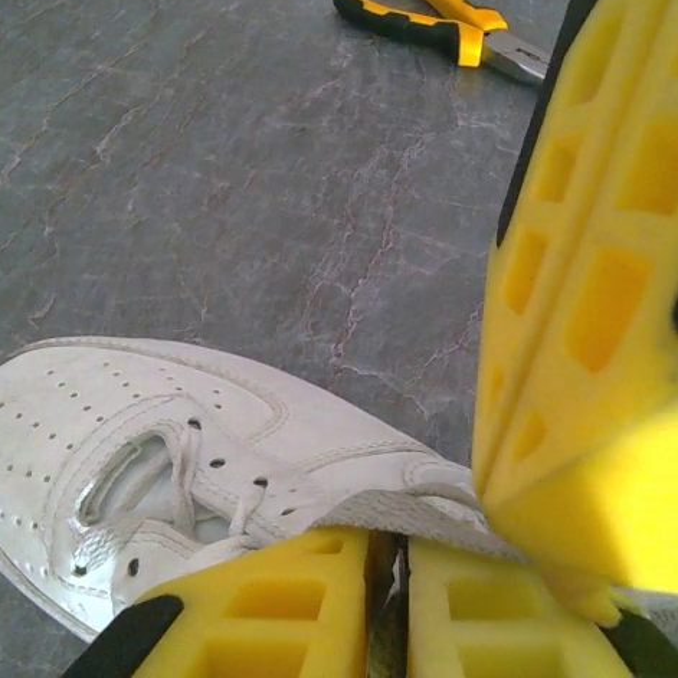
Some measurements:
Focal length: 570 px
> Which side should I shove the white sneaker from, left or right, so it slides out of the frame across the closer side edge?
right
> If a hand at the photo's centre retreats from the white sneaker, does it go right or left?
right
